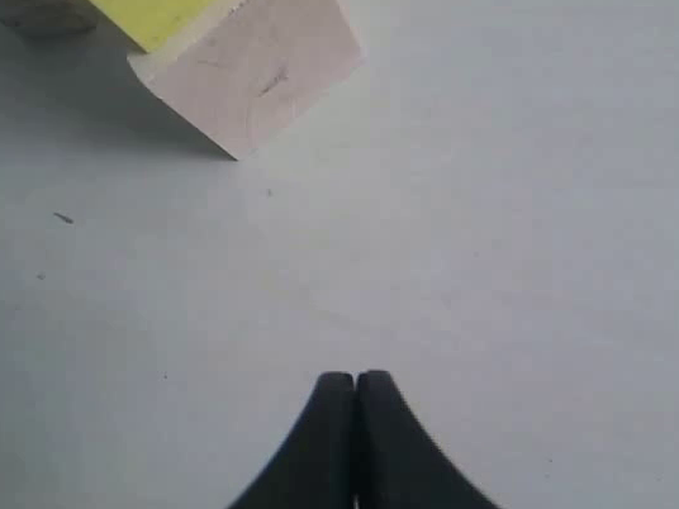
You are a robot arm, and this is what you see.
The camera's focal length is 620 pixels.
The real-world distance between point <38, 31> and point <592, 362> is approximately 332 millimetres.
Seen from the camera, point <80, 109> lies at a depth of 342 millimetres.
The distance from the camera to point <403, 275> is 268 millimetres.
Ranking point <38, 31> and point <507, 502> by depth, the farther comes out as point <38, 31>.
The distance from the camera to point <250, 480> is 270 millimetres.
